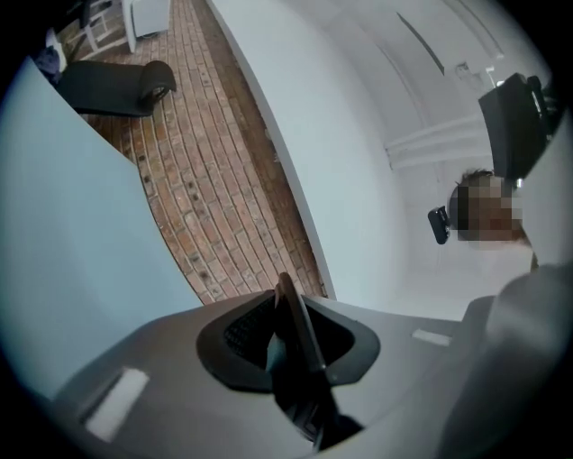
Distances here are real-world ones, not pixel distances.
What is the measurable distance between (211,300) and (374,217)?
1.268 m

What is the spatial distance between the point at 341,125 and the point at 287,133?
50.6cm

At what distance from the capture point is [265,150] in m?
0.690

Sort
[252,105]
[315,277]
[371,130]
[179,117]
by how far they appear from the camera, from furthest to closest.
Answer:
[371,130], [315,277], [252,105], [179,117]

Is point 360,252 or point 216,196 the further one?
point 360,252

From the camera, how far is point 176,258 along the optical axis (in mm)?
505

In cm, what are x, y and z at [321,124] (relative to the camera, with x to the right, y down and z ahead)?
(21.5, -64.5, 70.0)

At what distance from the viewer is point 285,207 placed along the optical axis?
30.37 inches

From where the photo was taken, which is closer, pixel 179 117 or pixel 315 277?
pixel 179 117

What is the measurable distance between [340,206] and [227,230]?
0.649 metres

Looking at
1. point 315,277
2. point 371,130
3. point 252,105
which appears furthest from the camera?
point 371,130

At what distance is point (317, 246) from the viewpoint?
2.515ft

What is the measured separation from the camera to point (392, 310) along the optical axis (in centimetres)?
145.5

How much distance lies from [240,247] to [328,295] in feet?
2.328

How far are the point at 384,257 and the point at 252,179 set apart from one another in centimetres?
134.0

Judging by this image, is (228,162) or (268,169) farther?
(268,169)

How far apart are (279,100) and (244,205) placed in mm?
603

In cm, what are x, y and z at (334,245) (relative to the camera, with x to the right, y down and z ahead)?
(28.7, 9.7, 78.2)

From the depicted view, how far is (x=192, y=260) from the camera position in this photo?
0.543 meters

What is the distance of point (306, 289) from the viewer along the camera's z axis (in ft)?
2.898

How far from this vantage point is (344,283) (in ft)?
2.808

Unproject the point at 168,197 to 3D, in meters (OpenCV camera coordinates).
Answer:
(-0.516, -0.136, 0.478)

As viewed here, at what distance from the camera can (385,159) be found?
1.168 m
